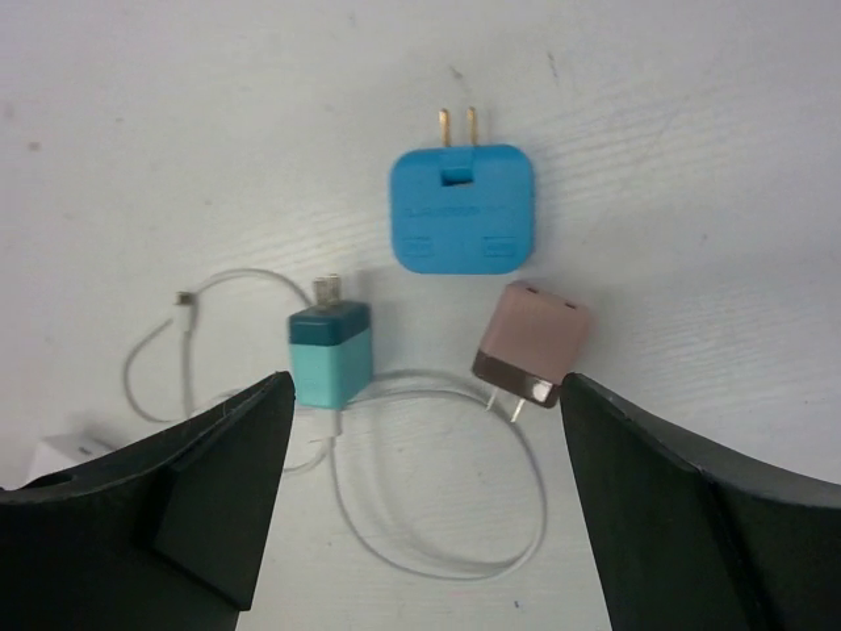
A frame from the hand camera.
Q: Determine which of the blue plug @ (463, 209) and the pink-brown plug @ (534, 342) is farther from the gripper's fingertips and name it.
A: the blue plug
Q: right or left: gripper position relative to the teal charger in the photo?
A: right
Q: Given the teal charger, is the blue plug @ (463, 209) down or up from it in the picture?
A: up
